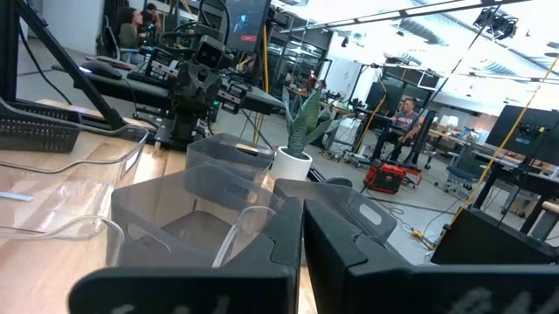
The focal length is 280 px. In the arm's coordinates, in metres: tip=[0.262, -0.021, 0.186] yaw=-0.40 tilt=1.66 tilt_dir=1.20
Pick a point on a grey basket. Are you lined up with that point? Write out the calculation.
Grey basket: at (201, 209)
Where the gripper would land if lowered straight down: below the image
Error right in the image ≈ -0.082 m
Error up in the image ≈ 0.343 m
Image right, in the arm's axes = (cos(yaw), sin(yaw)) = (cos(-0.40), sin(-0.40)) = (0.921, -0.389)
Image up, in the arm's axes = (-sin(yaw), cos(yaw)) = (0.389, 0.921)
Move = error right × image right + error up × image up = -0.082 × (0.921, -0.389) + 0.343 × (0.389, 0.921) = (0.058, 0.348) m
Goal = tip + move = (0.262, -0.021) + (0.058, 0.348) = (0.320, 0.327) m
Length of the move = √(0.058² + 0.348²) = 0.353 m
Lined up (within 0.02 m)? 0.353 ≥ 0.02, so no
